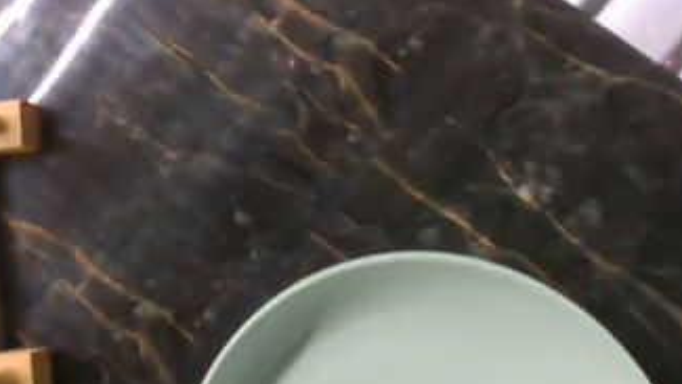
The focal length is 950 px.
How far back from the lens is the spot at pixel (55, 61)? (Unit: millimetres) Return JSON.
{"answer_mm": 432}

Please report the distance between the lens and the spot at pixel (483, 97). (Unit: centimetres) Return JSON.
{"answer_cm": 38.5}

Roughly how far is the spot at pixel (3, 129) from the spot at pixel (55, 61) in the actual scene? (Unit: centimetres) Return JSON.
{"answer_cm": 3.9}

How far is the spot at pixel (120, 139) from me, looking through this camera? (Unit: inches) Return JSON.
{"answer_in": 16.6}

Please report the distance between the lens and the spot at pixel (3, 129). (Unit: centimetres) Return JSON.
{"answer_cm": 41.8}

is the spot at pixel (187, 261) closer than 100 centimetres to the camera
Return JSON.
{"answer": true}

